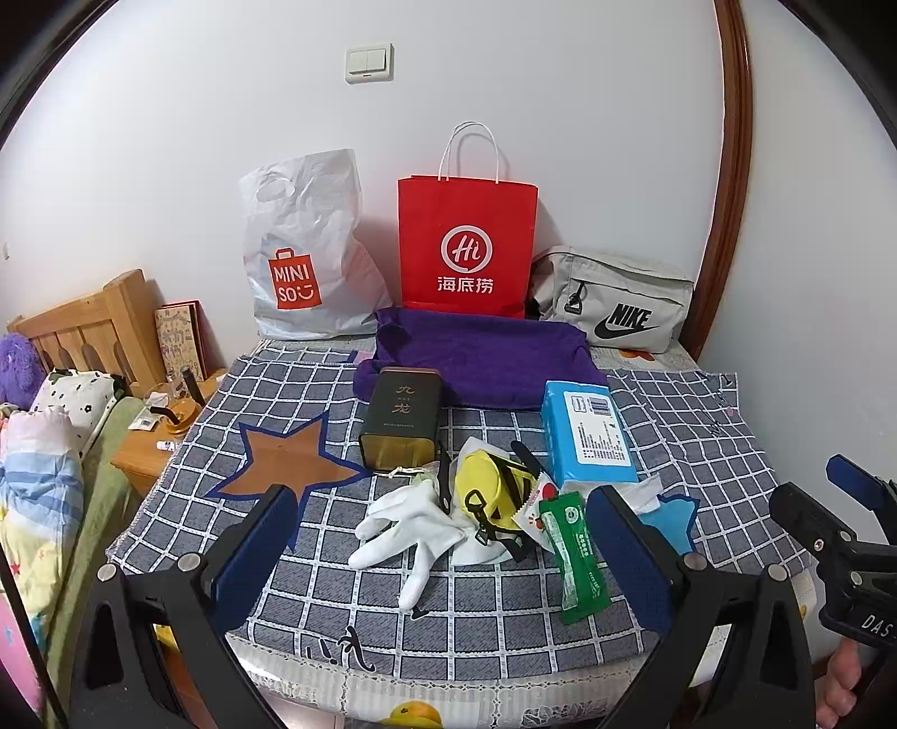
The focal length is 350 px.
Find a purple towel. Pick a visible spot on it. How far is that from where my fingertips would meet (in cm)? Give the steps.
Where the fingertips would meet: at (442, 479), depth ≈ 13.1 cm
Purple towel: at (496, 363), depth ≈ 55.4 cm
Ahead = object depth - fingertip depth = 55.4 - 13.1 = 42.3 cm
Right of the fingertips ≈ 8.8 cm
Down from the fingertips ≈ -7.8 cm
Straight-line distance = sqrt(ahead^2 + right^2 + down^2) = sqrt(42.3^2 + 8.8^2 + (-7.8)^2) = 43.9 cm
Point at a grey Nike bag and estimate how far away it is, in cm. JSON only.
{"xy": [627, 302], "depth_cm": 56.6}
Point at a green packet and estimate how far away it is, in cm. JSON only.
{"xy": [562, 515], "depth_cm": 29.9}
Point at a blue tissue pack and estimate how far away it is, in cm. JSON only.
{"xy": [587, 446], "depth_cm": 34.2}
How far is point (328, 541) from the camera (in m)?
0.302
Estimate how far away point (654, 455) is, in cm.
39.7
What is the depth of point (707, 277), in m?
0.628
